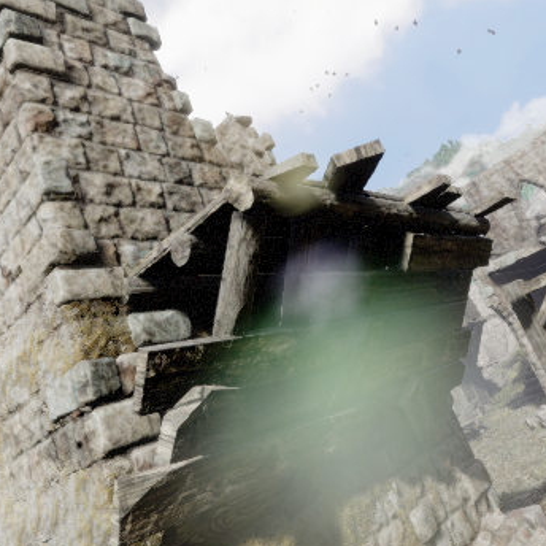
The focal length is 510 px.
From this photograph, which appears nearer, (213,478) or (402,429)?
(213,478)

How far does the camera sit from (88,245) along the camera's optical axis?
5097 millimetres

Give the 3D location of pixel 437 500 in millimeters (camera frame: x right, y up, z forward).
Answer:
(2258, -3056, 7066)

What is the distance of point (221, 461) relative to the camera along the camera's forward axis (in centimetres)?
451

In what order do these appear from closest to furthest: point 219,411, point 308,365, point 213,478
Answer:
point 219,411 → point 213,478 → point 308,365

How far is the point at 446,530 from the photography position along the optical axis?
692 centimetres

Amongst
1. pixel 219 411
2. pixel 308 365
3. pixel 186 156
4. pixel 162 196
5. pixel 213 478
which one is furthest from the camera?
pixel 186 156

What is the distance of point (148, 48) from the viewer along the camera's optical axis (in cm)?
728

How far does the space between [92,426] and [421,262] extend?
390cm

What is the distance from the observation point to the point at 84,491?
452 cm

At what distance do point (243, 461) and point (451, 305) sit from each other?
4.14 metres

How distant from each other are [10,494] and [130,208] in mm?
3105

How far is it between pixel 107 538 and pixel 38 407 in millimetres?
1500

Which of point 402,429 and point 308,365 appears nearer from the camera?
point 308,365

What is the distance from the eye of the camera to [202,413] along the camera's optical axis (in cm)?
382

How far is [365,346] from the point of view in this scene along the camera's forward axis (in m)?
5.74

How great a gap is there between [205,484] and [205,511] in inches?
10.3

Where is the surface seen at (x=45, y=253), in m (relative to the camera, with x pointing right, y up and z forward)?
(-2.13, 0.21, 4.97)

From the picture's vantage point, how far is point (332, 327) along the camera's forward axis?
207 inches

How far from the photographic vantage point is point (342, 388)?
554cm

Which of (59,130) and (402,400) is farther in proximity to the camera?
(402,400)

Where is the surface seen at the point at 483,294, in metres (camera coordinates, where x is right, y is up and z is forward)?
(8.62, -0.82, 20.26)

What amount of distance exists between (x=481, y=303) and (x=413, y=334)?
6711cm
